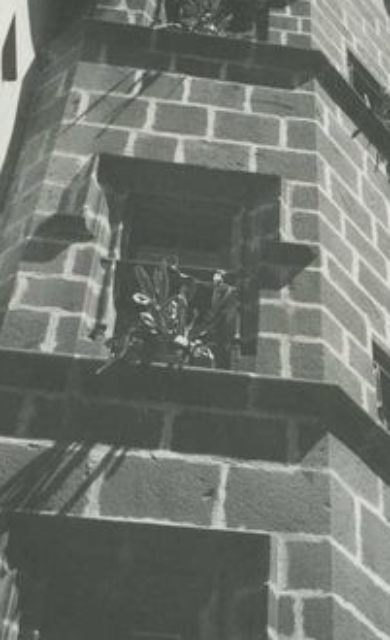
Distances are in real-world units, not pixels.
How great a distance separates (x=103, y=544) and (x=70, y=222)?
2163 millimetres

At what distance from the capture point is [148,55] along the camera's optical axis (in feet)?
26.3

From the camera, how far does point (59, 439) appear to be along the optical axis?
5183 millimetres

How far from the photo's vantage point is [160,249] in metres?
6.90

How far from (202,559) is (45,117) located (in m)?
3.67

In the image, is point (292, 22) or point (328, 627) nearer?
point (328, 627)

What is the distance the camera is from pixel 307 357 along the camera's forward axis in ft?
19.1

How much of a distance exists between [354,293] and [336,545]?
2.02 metres

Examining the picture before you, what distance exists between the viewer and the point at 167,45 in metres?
8.08

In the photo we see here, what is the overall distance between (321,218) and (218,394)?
1742 millimetres

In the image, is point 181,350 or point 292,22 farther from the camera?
point 292,22

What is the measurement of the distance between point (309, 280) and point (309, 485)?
151 centimetres

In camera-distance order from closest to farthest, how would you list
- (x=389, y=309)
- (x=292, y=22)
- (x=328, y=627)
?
(x=328, y=627) < (x=389, y=309) < (x=292, y=22)

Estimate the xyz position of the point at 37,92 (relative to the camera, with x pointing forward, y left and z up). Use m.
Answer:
(8.15, 1.06, 1.54)

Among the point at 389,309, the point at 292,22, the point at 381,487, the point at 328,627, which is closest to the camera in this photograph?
the point at 328,627

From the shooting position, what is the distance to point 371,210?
7.53 metres

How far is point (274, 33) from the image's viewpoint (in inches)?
340

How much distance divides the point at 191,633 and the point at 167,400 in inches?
44.6

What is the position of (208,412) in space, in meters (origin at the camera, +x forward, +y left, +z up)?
(5.42, -0.06, -0.42)

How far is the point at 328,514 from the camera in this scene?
16.5 ft

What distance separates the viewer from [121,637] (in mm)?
4724

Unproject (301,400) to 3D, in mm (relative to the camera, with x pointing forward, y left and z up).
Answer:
(5474, -495, -373)
